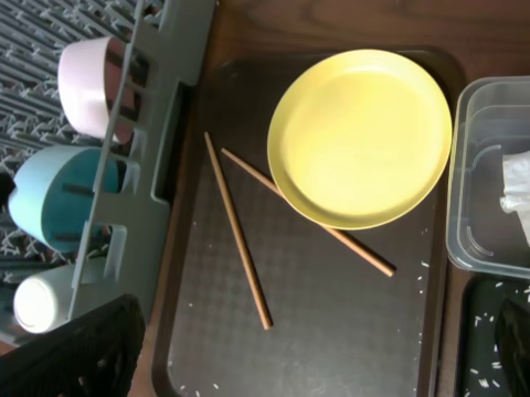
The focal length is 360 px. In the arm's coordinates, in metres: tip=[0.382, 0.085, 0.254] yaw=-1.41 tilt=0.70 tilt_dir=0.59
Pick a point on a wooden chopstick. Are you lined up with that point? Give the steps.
Wooden chopstick: pixel (385, 268)
Where the gripper would land, going straight down: (407, 285)
Error right in the picture ≈ -0.019 m
Error up in the picture ≈ 0.015 m
Picture right, in the arm's axes = (cos(yaw), sin(yaw)) = (cos(-1.41), sin(-1.41)) = (0.160, -0.987)
Picture up, in the arm's axes = (-sin(yaw), cos(yaw)) = (0.987, 0.160)
Move = error right × picture right + error up × picture up = -0.019 × (0.160, -0.987) + 0.015 × (0.987, 0.160) = (0.012, 0.021) m
Goal = tip + move = (0.382, 0.085) + (0.012, 0.021) = (0.394, 0.106) m
Distance to move = √(0.012² + 0.021²) = 0.024 m
Lined up (within 0.02 m)? 0.024 ≥ 0.02, so no
